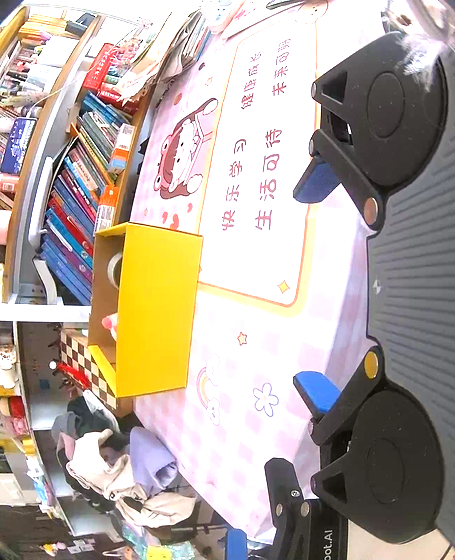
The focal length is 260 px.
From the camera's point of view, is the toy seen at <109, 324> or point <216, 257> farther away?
toy seen at <109, 324>
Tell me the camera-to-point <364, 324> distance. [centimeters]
23.7
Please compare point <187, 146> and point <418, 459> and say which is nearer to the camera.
point <418, 459>
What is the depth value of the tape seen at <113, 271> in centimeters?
44.9
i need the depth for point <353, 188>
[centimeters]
6.2
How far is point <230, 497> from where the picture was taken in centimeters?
30.7
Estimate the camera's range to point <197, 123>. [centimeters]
42.6
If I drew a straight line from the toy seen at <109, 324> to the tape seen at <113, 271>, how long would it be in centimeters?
10.3
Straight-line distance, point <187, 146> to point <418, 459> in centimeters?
52.8
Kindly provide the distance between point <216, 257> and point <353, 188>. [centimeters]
29.9
